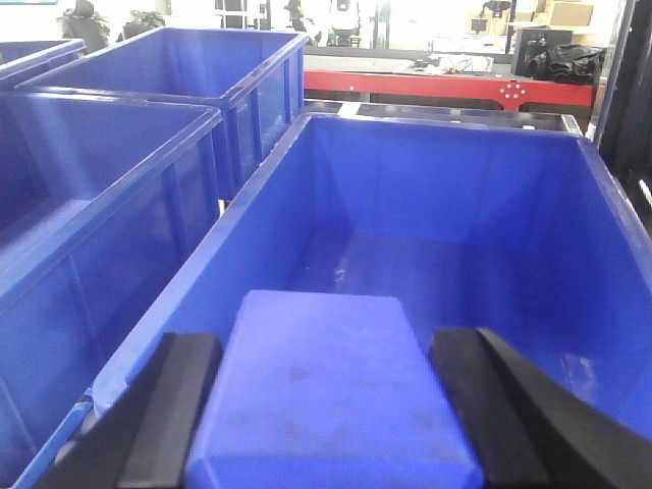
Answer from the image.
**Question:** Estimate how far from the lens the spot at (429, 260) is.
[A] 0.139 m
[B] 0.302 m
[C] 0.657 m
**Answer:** C

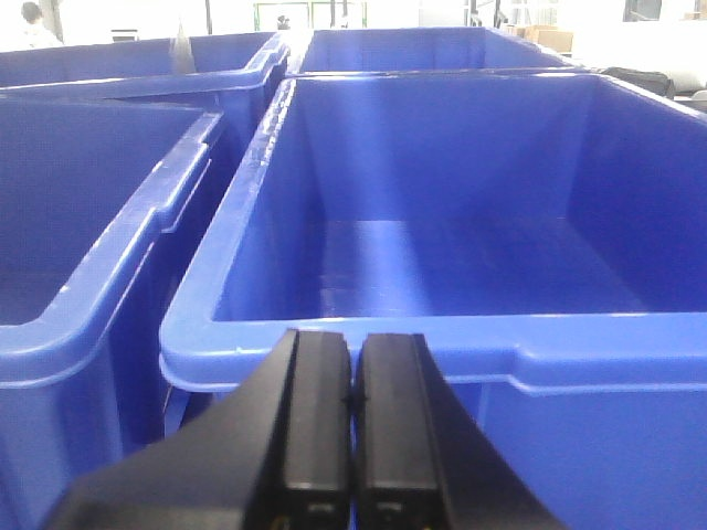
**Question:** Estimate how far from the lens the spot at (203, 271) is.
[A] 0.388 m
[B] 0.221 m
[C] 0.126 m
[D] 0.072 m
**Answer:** B

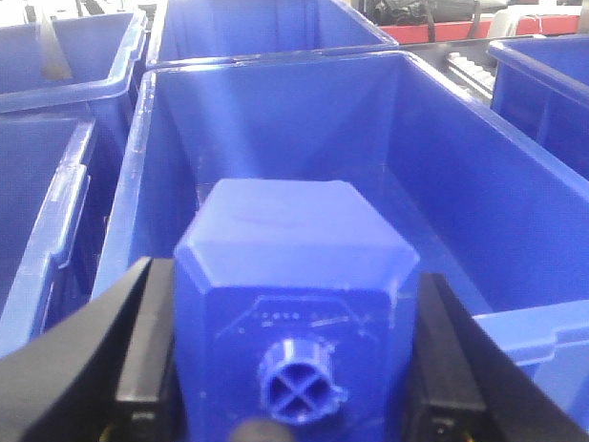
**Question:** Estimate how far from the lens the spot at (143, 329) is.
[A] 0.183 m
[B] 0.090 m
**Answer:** B

